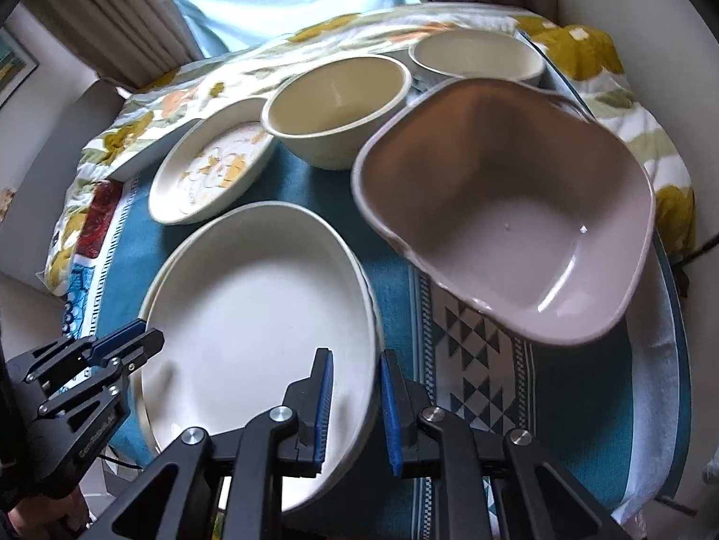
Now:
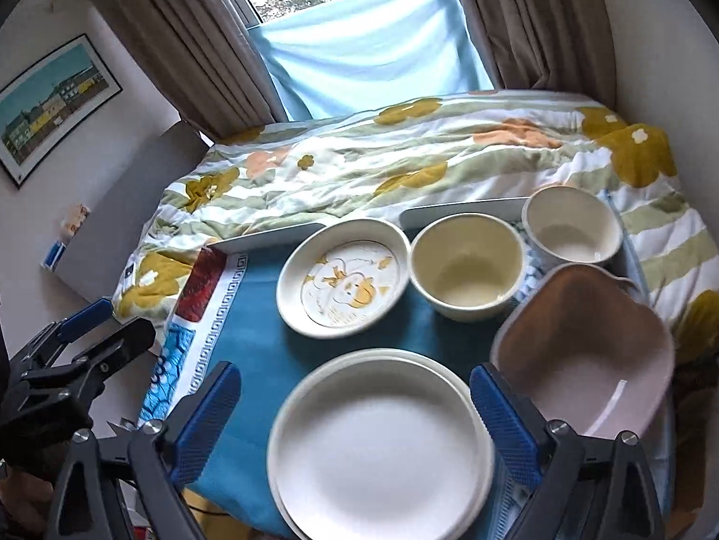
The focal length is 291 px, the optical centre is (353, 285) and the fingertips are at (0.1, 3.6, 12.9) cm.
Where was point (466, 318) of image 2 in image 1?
[339, 159]
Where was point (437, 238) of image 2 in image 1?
[303, 91]
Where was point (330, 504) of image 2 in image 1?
[199, 411]
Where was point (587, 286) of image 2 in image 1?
[503, 105]
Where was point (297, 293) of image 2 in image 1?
[172, 192]
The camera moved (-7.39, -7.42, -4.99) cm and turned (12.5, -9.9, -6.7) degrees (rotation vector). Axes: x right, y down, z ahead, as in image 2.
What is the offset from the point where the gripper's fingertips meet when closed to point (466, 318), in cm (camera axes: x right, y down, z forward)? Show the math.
In image 1: (339, 159)
Lens distortion: too large to triangulate
Depth ≈ 24.9 cm
Right of the camera ≈ 10.3 cm
Down from the camera ≈ 3.0 cm
From the fingertips = (right, down, depth) − fingertips = (10.3, 3.0, 24.9) − (0.1, 3.6, 12.9) = (10.2, -0.6, 12.0) cm
Would closing now pinch that exact spot? no
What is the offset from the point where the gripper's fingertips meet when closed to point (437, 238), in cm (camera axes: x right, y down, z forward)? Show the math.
In image 1: (303, 91)
Lens distortion: too large to triangulate
Depth ≈ 29.5 cm
Right of the camera ≈ 8.8 cm
Down from the camera ≈ -4.9 cm
From the fingertips = (right, down, depth) − fingertips = (8.8, -4.9, 29.5) − (0.1, 3.6, 12.9) = (8.7, -8.5, 16.6) cm
Would closing now pinch that exact spot? no
